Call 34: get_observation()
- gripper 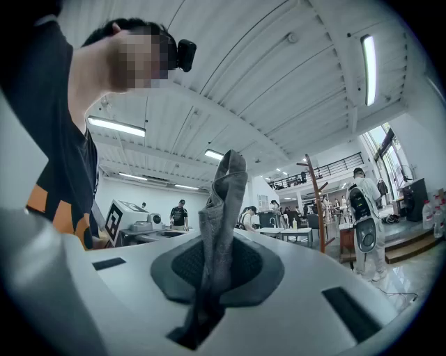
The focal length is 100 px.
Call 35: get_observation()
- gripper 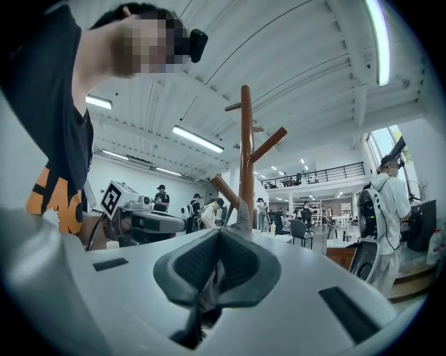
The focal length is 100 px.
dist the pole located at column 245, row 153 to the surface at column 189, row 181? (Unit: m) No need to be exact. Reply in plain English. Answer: About 4.5 metres, straight-line.
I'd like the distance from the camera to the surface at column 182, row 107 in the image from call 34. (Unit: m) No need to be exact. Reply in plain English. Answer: Roughly 1.5 metres.
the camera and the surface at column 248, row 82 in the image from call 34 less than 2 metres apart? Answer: yes
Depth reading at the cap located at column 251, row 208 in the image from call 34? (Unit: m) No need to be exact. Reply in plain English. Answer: Roughly 2.3 metres.
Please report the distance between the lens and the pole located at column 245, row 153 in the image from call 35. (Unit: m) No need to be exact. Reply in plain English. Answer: About 0.2 metres.
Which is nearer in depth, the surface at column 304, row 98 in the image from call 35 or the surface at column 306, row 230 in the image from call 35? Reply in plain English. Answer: Going with the surface at column 304, row 98 in the image from call 35.
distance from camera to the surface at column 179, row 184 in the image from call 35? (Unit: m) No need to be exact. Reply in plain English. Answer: Maybe 4.2 metres.
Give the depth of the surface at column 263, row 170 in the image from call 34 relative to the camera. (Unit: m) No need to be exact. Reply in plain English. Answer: It's roughly 3.6 metres from the lens.
